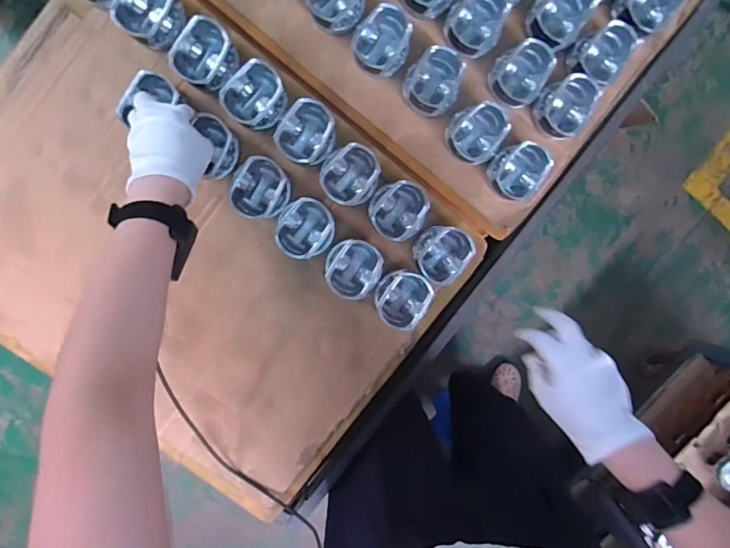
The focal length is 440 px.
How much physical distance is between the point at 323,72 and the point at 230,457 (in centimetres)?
54.1

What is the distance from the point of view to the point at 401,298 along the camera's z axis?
0.61 meters

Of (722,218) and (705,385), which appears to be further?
(722,218)

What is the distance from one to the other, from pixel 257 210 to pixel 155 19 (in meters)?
0.25

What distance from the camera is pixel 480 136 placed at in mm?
596

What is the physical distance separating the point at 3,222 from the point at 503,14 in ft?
2.25

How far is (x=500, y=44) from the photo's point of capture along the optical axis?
62.0cm

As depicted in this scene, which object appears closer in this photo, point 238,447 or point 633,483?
point 633,483

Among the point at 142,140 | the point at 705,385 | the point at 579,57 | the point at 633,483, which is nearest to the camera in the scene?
the point at 633,483

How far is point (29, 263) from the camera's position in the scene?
22.60 inches

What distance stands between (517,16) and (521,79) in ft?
0.28

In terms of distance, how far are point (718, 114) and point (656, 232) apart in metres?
0.37

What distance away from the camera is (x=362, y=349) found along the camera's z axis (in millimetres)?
621

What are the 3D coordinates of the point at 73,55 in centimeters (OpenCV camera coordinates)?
(-36.6, -27.4, 55.5)

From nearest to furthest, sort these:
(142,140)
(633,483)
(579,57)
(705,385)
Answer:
1. (633,483)
2. (142,140)
3. (579,57)
4. (705,385)

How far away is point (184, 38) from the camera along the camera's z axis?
20.57 inches

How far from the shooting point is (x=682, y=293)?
1.38m

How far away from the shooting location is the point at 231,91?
1.761ft

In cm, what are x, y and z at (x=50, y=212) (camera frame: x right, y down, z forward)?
(-40.6, -8.0, 57.1)

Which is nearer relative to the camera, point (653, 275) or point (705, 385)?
point (705, 385)

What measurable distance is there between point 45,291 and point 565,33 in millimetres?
755

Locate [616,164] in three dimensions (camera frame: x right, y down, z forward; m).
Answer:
(0.774, -0.339, 1.363)

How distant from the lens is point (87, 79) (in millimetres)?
558
